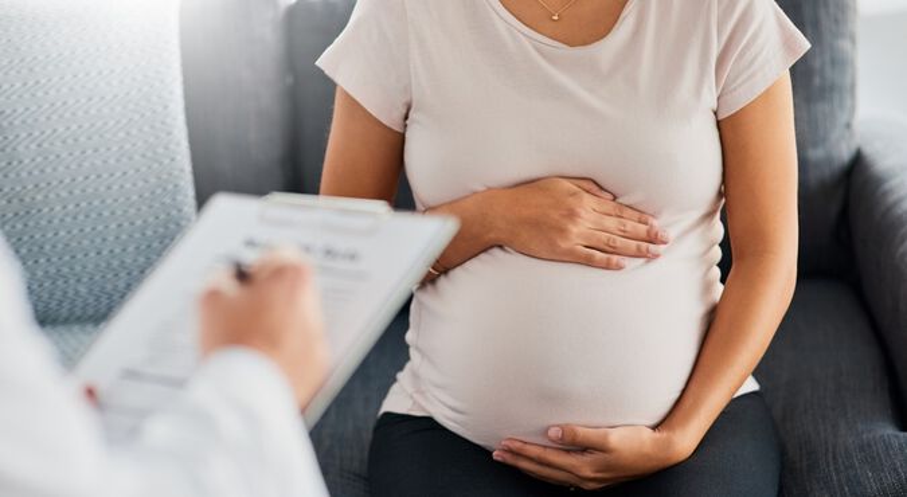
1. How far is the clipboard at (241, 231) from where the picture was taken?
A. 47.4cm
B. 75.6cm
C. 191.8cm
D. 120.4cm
D.
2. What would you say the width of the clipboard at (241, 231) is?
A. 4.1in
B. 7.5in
B.
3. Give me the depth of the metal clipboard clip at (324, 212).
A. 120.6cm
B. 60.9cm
A.
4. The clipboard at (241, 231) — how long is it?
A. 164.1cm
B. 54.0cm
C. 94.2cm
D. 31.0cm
D.
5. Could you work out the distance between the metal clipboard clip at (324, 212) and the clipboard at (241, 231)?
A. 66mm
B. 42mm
A.
